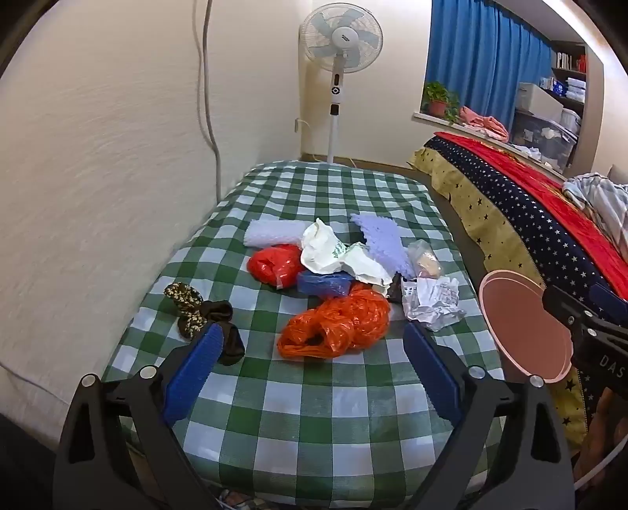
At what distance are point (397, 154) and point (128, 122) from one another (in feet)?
5.47

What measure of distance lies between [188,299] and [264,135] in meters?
0.65

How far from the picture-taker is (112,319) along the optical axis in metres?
0.20

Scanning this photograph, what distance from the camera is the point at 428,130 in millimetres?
1391

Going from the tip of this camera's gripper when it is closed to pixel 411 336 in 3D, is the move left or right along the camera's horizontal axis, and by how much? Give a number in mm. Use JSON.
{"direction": "right", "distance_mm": 44}

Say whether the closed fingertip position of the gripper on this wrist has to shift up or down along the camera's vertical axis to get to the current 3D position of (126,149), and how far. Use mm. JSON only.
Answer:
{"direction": "up", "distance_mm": 154}

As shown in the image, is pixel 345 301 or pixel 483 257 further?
pixel 483 257

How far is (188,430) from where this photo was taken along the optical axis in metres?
0.14

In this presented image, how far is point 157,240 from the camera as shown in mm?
286

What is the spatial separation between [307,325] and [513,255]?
1.809 ft

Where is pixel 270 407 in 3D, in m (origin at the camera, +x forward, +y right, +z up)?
(0.177, -0.038, -0.131)

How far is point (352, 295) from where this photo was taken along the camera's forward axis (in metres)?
0.24

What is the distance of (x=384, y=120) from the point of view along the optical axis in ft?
4.55

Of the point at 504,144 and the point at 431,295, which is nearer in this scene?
the point at 431,295

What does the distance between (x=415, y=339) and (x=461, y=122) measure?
2.03 m

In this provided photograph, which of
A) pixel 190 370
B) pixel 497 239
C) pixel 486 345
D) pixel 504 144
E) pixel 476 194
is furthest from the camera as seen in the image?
pixel 504 144

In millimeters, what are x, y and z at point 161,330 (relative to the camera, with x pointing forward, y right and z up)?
(220, -168, -82)

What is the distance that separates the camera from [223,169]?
18.21 inches

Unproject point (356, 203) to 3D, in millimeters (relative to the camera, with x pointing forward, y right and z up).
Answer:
(496, 88, 112)

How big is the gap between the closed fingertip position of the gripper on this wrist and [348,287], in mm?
116

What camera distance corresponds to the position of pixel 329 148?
1.37 meters

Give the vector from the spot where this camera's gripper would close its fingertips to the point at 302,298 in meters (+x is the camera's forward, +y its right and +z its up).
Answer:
(0.154, -0.013, -0.015)

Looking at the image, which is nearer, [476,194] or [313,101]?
[476,194]

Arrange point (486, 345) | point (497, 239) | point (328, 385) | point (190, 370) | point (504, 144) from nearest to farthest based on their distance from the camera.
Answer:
point (190, 370)
point (328, 385)
point (486, 345)
point (497, 239)
point (504, 144)

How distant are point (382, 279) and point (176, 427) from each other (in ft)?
0.85

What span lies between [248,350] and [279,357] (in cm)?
3.2

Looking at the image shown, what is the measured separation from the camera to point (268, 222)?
36.9 centimetres
